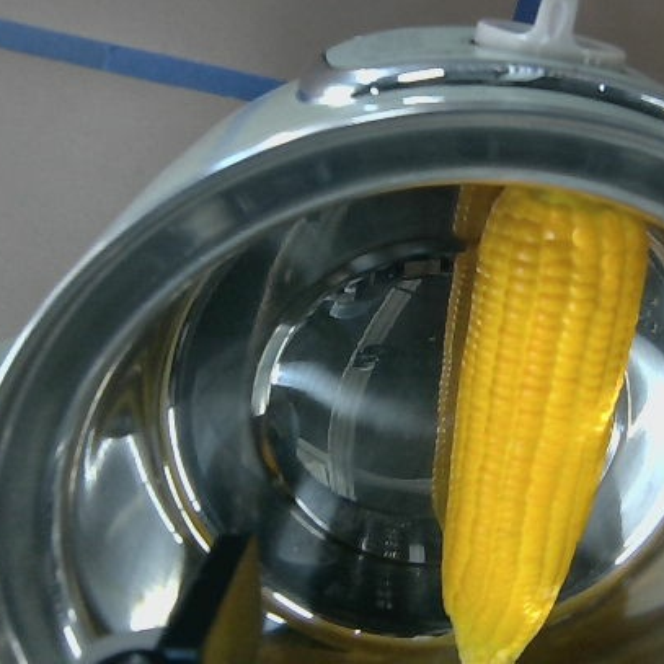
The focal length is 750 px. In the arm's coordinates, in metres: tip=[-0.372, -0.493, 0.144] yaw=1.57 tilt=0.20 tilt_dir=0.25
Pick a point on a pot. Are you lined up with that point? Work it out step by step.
Pot: at (286, 305)
Where the gripper would land: (452, 395)
Offset right in the picture ≈ -0.052 m
Offset up in the picture ≈ 0.021 m
Picture right, in the arm's axes = (cos(yaw), sin(yaw)) = (cos(1.57), sin(1.57)) = (0.001, 1.000)
Picture up, in the arm's axes = (-sin(yaw), cos(yaw)) = (-1.000, 0.001)
Move = offset right * picture right + offset up * picture up = -0.052 * (0.001, 1.000) + 0.021 * (-1.000, 0.001) = (-0.021, -0.052) m
Goal = tip + move = (-0.372, -0.493) + (-0.021, -0.052) = (-0.393, -0.545) m
Length of the move = sqrt((-0.021)^2 + (-0.052)^2) = 0.056 m
Lined up (within 0.02 m)? 0.056 >= 0.02, so no
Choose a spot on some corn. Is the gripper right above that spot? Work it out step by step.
Corn: at (562, 256)
Where the gripper would land: (452, 395)
Offset right in the picture ≈ 0.026 m
Offset up in the picture ≈ 0.050 m
Picture right, in the arm's axes = (cos(yaw), sin(yaw)) = (cos(1.57), sin(1.57)) = (0.001, 1.000)
Picture up, in the arm's axes = (-sin(yaw), cos(yaw)) = (-1.000, 0.001)
Move = offset right * picture right + offset up * picture up = 0.026 * (0.001, 1.000) + 0.050 * (-1.000, 0.001) = (-0.050, 0.026) m
Goal = tip + move = (-0.372, -0.493) + (-0.050, 0.026) = (-0.422, -0.467) m
Length of the move = sqrt((-0.050)^2 + 0.026^2) = 0.056 m
Lined up (within 0.02 m)? 0.056 >= 0.02, so no
